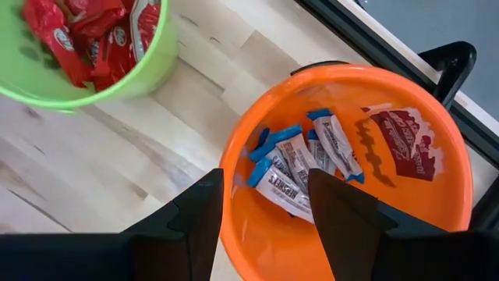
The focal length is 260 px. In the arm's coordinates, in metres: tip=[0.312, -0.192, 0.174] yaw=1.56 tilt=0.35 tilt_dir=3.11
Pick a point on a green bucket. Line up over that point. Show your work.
Green bucket: at (35, 83)
Spot straight below the gripper: (256, 154)
Gap right in the picture ≈ -0.176 m
Gap up in the picture ≈ 0.061 m
Picture right, in the arm's axes = (cos(yaw), sin(yaw)) = (cos(1.56), sin(1.56)) = (0.011, 1.000)
Picture up, in the arm's axes = (-sin(yaw), cos(yaw)) = (-1.000, 0.011)
Move = gap right · picture right + gap up · picture up = -0.176 · (0.011, 1.000) + 0.061 · (-1.000, 0.011) = (-0.063, -0.175) m
Goal = tip + move = (0.312, -0.192) + (-0.063, -0.175) = (0.249, -0.367) m
Distance to move = √((-0.063)² + (-0.175)²) = 0.186 m
Lined up already (within 0.02 m)? 0.186 ≥ 0.02, so no
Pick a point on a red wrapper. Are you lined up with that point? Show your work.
Red wrapper: at (42, 12)
Spot straight below the gripper: (256, 154)
Gap right in the picture ≈ -0.182 m
Gap up in the picture ≈ 0.124 m
Picture right, in the arm's axes = (cos(yaw), sin(yaw)) = (cos(1.56), sin(1.56)) = (0.011, 1.000)
Picture up, in the arm's axes = (-sin(yaw), cos(yaw)) = (-1.000, 0.011)
Move = gap right · picture right + gap up · picture up = -0.182 · (0.011, 1.000) + 0.124 · (-1.000, 0.011) = (-0.126, -0.181) m
Goal = tip + move = (0.312, -0.192) + (-0.126, -0.181) = (0.186, -0.373) m
Distance to move = √((-0.126)² + (-0.181)²) = 0.221 m
Lined up (within 0.02 m)? 0.221 ≥ 0.02, so no
